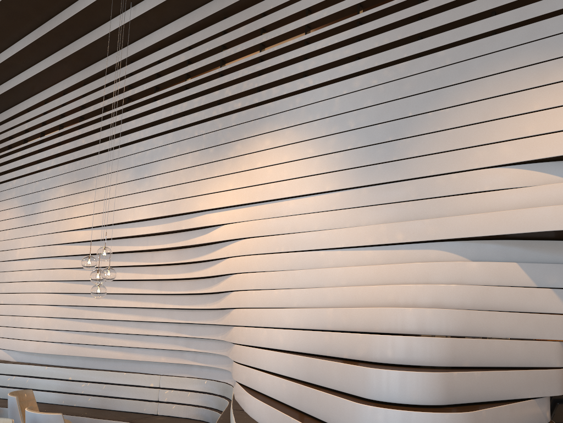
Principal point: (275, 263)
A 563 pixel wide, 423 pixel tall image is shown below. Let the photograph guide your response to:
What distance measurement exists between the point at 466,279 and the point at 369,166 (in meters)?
1.34

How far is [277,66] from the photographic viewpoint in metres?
5.08

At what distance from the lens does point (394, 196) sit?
406cm

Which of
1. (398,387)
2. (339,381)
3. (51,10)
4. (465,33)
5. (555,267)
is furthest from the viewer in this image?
(51,10)

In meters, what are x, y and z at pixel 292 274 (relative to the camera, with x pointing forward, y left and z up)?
(4.48, -0.15, -0.10)

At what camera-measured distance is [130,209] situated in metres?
6.23

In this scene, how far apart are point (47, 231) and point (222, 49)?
3905mm

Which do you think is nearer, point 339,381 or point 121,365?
point 339,381

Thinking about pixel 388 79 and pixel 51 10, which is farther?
pixel 51 10

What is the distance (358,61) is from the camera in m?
4.43

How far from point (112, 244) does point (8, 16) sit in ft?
11.7

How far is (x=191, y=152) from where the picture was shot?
5.65 metres

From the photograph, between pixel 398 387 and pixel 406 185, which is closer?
pixel 398 387

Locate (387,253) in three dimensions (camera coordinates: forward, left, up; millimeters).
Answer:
(3997, -919, 90)

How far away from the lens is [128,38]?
6.58 meters

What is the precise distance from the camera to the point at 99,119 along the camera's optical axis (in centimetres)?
708

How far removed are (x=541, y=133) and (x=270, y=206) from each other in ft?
7.97

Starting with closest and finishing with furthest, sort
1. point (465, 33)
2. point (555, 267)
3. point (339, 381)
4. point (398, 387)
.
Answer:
point (398, 387) < point (339, 381) < point (555, 267) < point (465, 33)

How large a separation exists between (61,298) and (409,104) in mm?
5554

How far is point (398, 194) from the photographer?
4.04 meters

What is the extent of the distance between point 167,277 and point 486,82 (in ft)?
13.5

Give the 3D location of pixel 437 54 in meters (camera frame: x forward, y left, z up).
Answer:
(3.98, -1.33, 1.71)

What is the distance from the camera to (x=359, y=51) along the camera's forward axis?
4.43 m
